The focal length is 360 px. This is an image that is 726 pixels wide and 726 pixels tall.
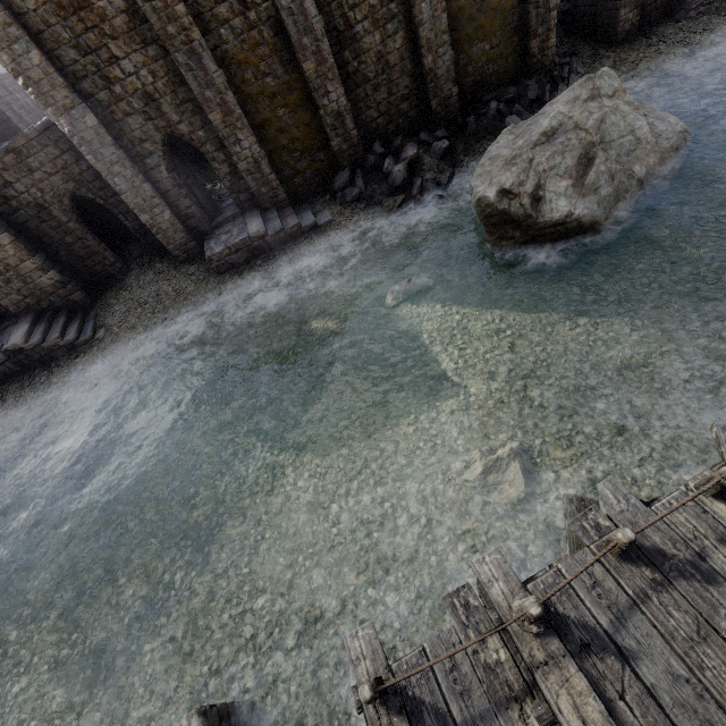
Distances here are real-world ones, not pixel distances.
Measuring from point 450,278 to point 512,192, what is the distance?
336 cm

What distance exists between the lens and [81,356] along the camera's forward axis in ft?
54.5

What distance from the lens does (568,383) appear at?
9.45 metres

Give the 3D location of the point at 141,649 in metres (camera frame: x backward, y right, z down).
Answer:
(-8.74, -5.34, 6.90)

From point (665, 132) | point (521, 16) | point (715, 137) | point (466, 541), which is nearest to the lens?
point (466, 541)

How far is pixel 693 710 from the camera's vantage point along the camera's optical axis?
3895 mm

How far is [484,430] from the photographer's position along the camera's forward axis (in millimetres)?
9422

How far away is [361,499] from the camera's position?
934 cm

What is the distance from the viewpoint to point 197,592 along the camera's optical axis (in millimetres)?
9008

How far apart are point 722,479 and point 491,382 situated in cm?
579

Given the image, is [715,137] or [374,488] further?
[715,137]

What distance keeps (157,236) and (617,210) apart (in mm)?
18734

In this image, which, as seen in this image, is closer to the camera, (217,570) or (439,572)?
(439,572)

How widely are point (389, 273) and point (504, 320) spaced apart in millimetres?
5097

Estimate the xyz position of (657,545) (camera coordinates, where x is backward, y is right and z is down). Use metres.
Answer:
(-4.86, 3.94, 2.44)

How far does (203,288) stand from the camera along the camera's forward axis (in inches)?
664

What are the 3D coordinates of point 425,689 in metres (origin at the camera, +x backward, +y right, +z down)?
(-4.82, 0.84, 4.33)

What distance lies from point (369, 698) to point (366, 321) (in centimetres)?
1059

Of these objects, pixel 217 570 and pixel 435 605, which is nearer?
pixel 435 605

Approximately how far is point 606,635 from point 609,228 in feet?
38.8

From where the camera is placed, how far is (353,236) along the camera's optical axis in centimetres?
1634

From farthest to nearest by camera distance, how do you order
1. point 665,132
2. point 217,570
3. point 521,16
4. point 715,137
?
point 521,16 > point 715,137 > point 665,132 > point 217,570

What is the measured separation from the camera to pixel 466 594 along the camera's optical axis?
538 centimetres
